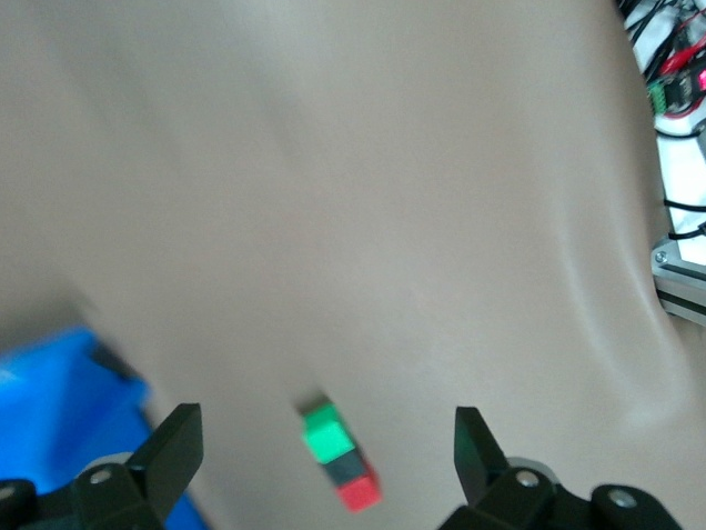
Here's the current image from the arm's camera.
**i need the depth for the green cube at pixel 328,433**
42.5 cm

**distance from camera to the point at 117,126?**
37.4 cm

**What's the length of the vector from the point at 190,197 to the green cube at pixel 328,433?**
26.2 cm

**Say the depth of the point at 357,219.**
40.9 cm

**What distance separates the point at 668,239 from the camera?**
43.0 cm

